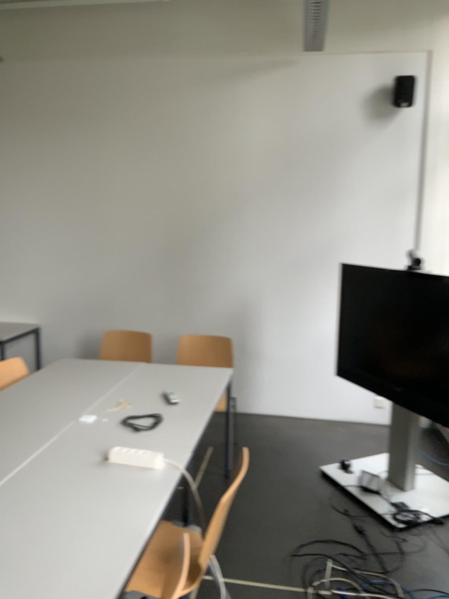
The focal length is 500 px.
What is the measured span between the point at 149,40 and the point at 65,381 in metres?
2.94

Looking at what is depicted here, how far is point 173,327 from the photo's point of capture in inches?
177

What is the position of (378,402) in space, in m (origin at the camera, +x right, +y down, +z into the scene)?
(1.32, 0.93, 4.28)

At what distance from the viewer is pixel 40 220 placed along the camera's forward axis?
458 centimetres

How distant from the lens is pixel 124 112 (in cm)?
434

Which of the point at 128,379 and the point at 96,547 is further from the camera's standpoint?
the point at 128,379

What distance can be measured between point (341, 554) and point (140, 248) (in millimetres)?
2909

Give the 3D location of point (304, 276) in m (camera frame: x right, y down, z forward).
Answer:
(0.68, -0.14, 4.27)

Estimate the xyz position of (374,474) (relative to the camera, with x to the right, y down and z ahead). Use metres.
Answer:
(1.00, 1.21, 3.34)

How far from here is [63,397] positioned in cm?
266

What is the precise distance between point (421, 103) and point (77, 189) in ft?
9.68

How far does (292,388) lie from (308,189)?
1.71 meters

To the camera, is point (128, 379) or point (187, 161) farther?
point (187, 161)

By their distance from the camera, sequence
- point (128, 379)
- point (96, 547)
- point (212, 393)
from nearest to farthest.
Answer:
point (96, 547)
point (212, 393)
point (128, 379)

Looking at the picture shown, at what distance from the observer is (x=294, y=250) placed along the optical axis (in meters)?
4.25

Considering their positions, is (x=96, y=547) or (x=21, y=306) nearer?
(x=96, y=547)

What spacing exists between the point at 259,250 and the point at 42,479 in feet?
9.39

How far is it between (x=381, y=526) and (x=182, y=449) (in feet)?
4.71

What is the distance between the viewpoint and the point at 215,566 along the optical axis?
6.96 ft

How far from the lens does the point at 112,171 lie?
4.42m

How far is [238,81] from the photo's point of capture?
4.15m

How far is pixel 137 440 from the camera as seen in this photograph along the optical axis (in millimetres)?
2148

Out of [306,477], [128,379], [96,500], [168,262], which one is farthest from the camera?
[168,262]
